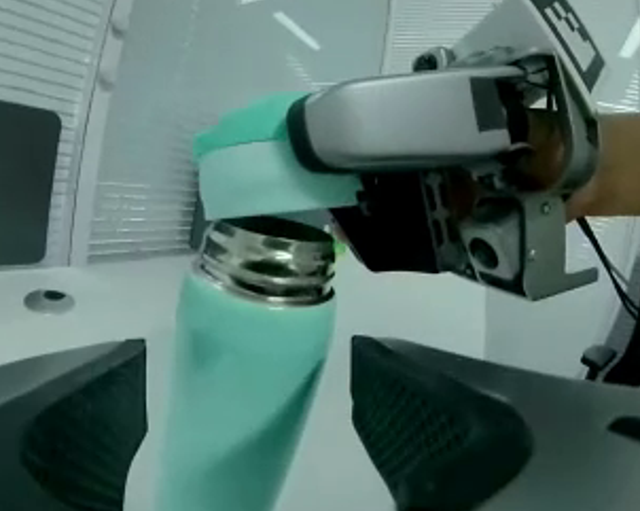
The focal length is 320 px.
- whether the spot at (469,242) is farther from the viewer than the teal lid @ (249,160)
A: Yes B: No
- A
- Relative to the camera, is the teal bottle @ (232,437) farther off than the spot at (437,342)?
A: No B: Yes
- A
- how far is it the teal lid @ (249,160) to the spot at (367,439)
A: 3.5 inches B: 6.0 inches
- A
- distance camera the spot at (246,333)
A: 3.8 inches B: 2.4 inches
- A
- Which is farther out, the spot at (308,274) or the spot at (522,132)?
A: the spot at (308,274) B: the spot at (522,132)
- B
- Which lies at the greater depth: the spot at (160,160) or the spot at (367,439)?
A: the spot at (367,439) B: the spot at (160,160)
- B
- Length of the straight line joining the spot at (160,160) and the teal bottle @ (232,437)?
A: 64.4 inches B: 23.4 inches C: 38.8 inches D: 14.1 inches
- B
